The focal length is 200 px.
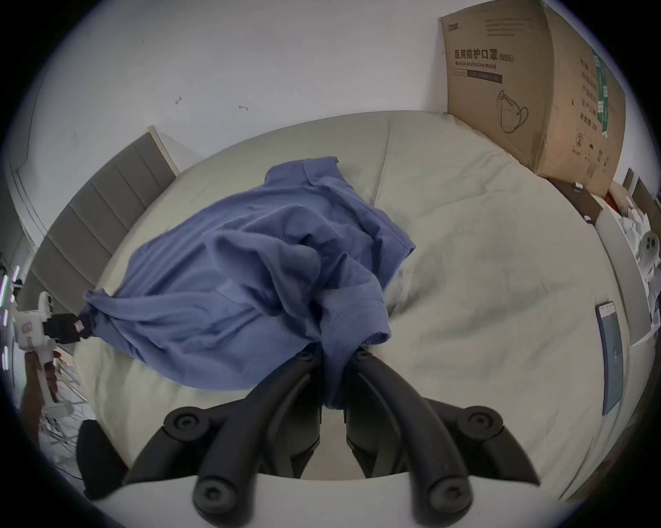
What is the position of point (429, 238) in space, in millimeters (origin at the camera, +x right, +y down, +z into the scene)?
(109, -28, 198)

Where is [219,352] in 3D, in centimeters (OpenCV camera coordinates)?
(-10.2, 8.1, 14.9)

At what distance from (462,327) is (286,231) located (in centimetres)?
17.2

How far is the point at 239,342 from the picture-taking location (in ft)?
0.496

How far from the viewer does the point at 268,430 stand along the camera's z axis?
0.143 feet

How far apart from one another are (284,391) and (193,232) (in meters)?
0.333

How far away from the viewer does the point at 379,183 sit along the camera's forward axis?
0.279 metres

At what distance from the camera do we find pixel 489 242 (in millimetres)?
177

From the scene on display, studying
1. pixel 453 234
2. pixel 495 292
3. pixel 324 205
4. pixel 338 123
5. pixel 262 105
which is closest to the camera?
pixel 495 292

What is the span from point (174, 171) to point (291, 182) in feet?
3.756

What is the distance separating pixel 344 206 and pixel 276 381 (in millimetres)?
194

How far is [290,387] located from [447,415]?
0.194 ft

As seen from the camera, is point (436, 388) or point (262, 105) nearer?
point (436, 388)

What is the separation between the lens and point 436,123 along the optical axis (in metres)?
0.468

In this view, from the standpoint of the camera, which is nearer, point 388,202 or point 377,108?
point 388,202

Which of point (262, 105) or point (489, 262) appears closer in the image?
point (489, 262)

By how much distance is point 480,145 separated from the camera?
341 mm

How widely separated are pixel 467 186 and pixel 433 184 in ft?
0.200

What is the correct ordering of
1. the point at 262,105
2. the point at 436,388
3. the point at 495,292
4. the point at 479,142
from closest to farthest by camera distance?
the point at 436,388, the point at 495,292, the point at 479,142, the point at 262,105

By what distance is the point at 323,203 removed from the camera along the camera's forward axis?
23.5 centimetres

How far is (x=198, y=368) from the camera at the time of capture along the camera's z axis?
13.8 centimetres

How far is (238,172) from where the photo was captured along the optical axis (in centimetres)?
46.1

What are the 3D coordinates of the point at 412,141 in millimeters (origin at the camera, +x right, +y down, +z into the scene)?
(193, -287, 374)
